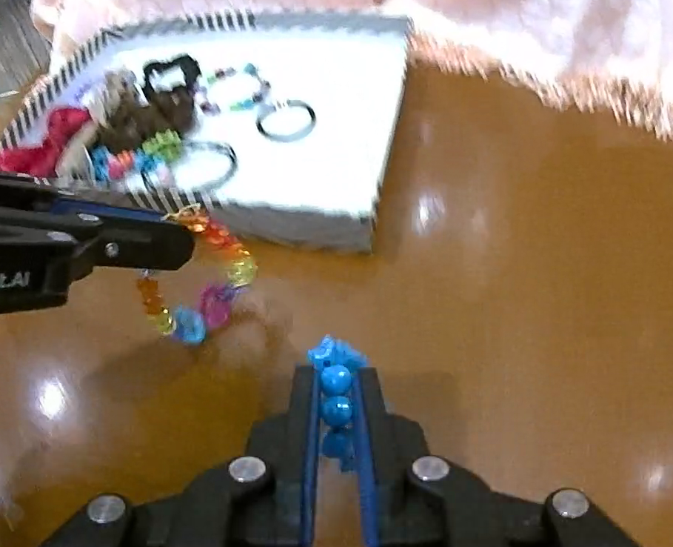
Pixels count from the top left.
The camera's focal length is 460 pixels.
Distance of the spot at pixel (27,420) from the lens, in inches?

8.3 in

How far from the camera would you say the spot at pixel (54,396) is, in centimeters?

21.8 cm

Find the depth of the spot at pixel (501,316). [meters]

0.227 m

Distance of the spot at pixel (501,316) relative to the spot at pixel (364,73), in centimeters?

23.2 cm

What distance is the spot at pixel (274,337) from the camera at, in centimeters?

23.1 cm

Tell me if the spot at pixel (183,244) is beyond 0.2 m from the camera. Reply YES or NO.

NO

